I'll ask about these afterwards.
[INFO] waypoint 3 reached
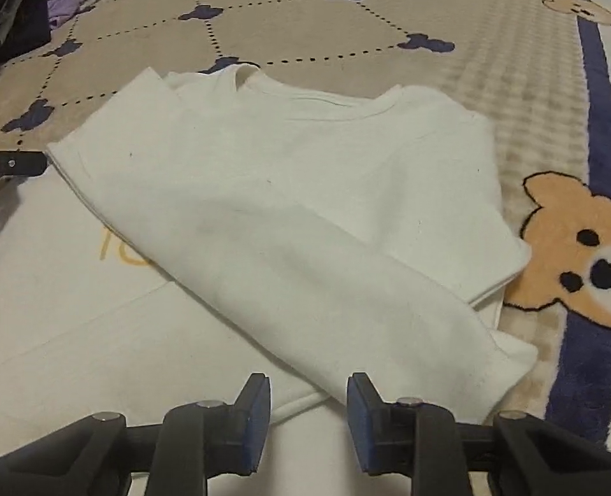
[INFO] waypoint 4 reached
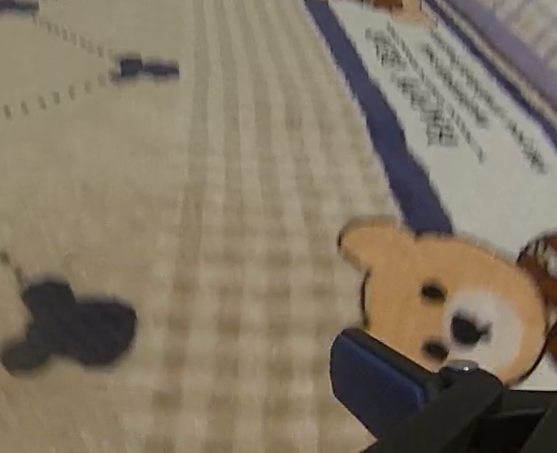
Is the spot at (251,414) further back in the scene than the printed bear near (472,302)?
No.
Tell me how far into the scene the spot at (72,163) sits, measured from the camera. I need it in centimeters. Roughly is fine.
36
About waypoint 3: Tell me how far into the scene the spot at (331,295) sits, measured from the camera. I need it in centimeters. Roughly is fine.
21
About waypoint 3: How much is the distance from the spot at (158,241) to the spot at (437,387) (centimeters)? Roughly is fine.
17
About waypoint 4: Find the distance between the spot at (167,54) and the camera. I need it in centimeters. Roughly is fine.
52
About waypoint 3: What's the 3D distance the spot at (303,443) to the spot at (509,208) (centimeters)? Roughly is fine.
19
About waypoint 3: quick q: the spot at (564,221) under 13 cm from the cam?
No.
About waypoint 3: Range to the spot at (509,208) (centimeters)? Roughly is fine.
27
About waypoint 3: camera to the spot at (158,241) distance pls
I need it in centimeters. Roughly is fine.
26
